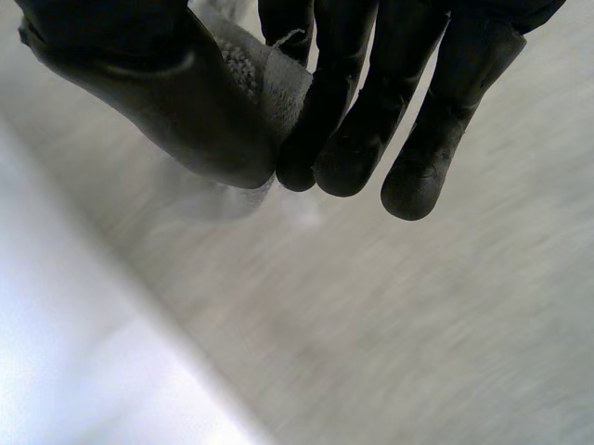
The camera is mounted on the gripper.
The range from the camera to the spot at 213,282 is 63.3 cm.
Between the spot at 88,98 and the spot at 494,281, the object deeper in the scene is the spot at 88,98.
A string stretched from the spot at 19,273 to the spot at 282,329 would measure 38.4 cm.
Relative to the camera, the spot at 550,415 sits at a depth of 52.8 cm.
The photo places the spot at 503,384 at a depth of 54.1 cm.
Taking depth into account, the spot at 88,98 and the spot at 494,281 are 77.1 cm apart.
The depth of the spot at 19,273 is 47.4 cm.
